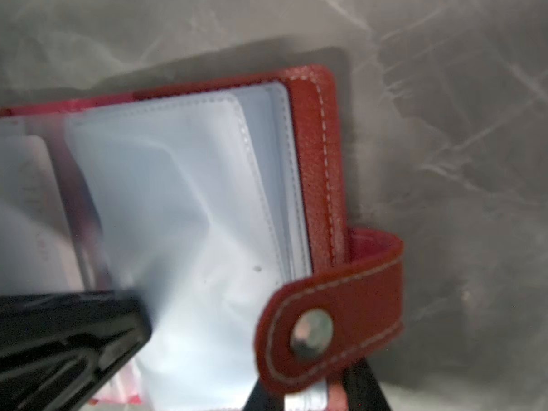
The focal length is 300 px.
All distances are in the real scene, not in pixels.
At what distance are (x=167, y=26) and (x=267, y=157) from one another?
4.7 cm

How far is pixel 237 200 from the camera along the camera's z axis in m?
0.085

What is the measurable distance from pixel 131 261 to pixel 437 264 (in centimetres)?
9.2

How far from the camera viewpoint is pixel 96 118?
9.0cm

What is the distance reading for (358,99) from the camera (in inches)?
3.11

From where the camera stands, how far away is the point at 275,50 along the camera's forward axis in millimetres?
82

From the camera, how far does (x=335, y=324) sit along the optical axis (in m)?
0.068

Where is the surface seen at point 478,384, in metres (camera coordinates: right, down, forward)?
(0.063, 0.051, 0.089)

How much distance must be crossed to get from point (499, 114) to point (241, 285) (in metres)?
0.081

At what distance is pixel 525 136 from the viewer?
2.76 inches

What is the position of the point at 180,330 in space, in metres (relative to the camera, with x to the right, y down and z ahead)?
(-0.029, 0.037, 0.101)

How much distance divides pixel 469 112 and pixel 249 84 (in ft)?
0.187

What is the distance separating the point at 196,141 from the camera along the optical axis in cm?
8.3

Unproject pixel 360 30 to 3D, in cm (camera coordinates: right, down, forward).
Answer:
(2.2, -4.1, 7.5)

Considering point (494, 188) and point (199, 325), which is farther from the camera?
point (199, 325)

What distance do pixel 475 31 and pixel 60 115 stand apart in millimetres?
115

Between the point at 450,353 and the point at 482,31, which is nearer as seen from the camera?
the point at 482,31

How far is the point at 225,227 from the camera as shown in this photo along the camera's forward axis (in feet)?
0.289

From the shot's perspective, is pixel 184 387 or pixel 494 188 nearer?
pixel 494 188

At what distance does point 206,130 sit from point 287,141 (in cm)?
2.1

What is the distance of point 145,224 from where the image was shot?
3.75 inches
